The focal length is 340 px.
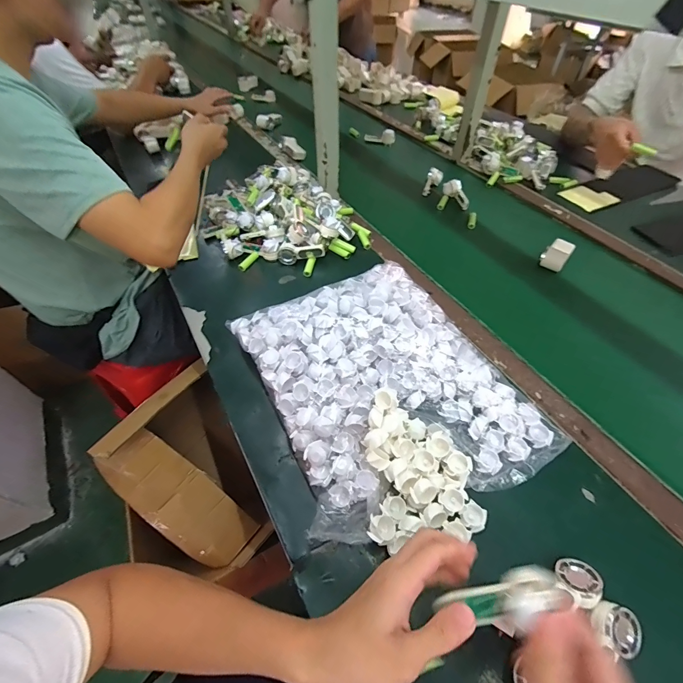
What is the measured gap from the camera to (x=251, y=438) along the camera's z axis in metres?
0.483

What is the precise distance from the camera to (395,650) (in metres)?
0.244

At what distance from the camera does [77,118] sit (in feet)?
2.789

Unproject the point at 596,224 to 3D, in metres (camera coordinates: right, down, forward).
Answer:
(0.594, -0.273, 0.802)

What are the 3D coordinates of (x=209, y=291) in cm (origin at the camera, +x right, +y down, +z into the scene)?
(-26.1, -9.8, 68.1)

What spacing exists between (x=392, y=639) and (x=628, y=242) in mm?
899

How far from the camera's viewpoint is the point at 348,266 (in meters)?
0.716

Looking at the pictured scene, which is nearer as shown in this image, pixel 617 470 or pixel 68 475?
pixel 617 470

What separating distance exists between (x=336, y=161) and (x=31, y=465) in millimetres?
1160

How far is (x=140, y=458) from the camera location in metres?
0.648

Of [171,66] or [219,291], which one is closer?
[219,291]

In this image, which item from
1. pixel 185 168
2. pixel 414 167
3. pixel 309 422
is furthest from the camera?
pixel 414 167

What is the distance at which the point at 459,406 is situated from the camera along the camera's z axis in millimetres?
476

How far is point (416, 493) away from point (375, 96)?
145.5cm

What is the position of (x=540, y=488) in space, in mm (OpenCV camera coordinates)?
(249, 184, 428)

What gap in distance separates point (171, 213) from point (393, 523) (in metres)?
0.557

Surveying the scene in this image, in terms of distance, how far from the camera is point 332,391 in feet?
1.510

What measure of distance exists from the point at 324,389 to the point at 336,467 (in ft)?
0.329

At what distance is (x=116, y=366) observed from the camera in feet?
2.854

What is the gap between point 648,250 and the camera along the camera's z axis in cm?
74.0

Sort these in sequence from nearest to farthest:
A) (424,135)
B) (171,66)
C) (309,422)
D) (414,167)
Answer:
(309,422)
(414,167)
(424,135)
(171,66)

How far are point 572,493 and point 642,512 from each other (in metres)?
0.080

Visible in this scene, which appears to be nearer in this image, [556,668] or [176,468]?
[556,668]
